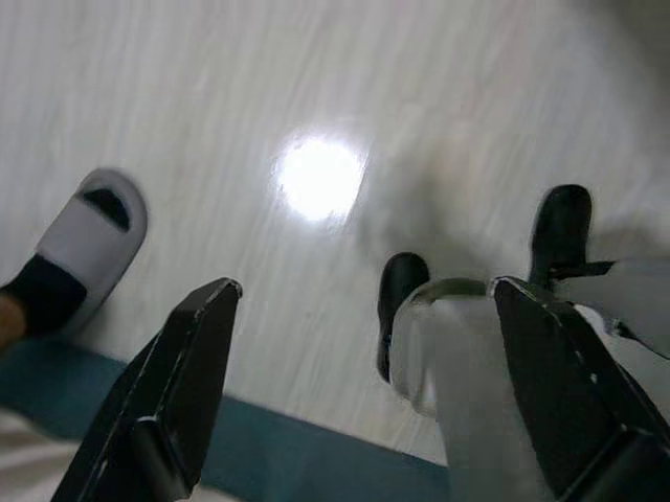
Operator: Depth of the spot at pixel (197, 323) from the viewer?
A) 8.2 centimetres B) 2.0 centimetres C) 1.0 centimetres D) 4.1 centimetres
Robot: A) 8.2 centimetres
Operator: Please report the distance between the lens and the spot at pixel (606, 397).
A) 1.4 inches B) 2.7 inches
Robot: B) 2.7 inches
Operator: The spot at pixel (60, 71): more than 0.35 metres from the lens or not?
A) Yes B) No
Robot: A) Yes
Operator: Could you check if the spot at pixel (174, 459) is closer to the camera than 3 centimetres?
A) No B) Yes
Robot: A) No
